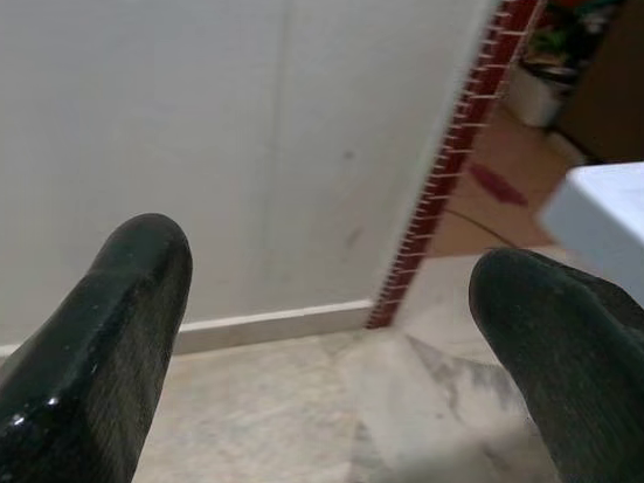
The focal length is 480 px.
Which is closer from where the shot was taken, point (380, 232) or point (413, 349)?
point (380, 232)

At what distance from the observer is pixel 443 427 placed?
3.193 ft

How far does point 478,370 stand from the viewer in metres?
1.094

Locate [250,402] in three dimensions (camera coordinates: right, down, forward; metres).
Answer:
(-0.140, 0.315, 0.931)

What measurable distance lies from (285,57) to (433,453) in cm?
76.6

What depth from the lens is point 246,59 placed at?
2.057ft

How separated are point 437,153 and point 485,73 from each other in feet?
0.505

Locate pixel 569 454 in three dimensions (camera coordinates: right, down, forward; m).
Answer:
(0.039, 0.034, 0.077)

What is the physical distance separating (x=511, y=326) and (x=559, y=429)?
0.019m

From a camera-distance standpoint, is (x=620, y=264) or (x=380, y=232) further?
(x=380, y=232)

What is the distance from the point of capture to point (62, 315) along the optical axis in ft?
0.208

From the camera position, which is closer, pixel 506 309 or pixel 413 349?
pixel 506 309

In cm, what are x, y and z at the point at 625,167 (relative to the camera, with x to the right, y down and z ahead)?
(23.2, -5.6, 36.8)

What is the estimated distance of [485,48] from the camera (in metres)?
0.717

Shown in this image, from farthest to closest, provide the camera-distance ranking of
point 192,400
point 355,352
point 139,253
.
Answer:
point 355,352 > point 192,400 > point 139,253

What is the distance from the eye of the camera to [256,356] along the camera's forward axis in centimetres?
100.5

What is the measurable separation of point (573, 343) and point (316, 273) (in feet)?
2.901

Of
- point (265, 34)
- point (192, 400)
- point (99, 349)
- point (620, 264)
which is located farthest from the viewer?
point (192, 400)

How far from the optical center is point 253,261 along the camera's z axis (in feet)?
2.869

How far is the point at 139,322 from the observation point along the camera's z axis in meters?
0.069

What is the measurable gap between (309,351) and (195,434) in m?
0.289

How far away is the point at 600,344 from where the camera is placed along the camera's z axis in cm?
6.9
